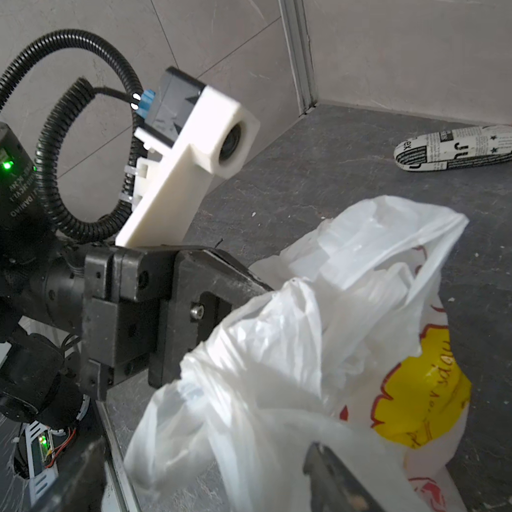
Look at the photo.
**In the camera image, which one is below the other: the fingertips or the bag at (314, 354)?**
the fingertips

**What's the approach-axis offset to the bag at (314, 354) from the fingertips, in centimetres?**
2.7 cm

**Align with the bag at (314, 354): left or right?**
right

